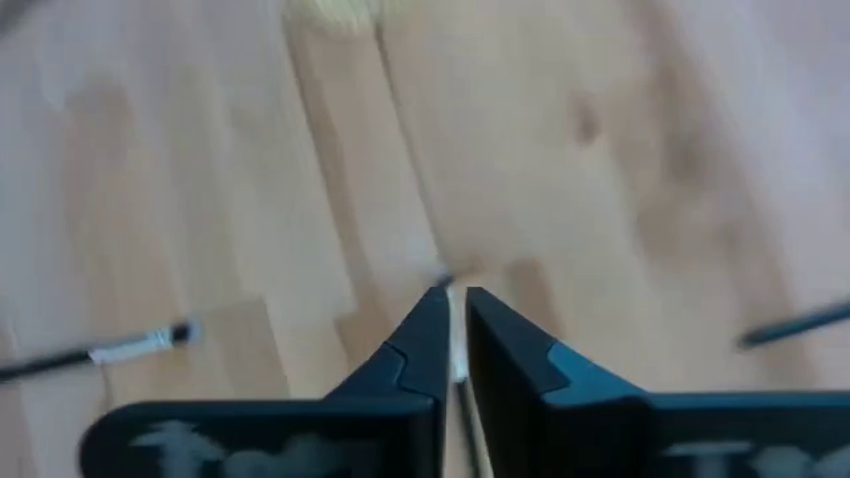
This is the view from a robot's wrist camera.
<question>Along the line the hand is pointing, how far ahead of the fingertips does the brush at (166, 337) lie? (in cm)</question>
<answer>Roughly 8.3 cm.</answer>
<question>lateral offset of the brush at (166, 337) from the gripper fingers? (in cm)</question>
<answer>Left: 13.6 cm.</answer>
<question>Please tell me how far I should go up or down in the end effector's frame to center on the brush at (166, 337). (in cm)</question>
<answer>Down: 6.6 cm.</answer>
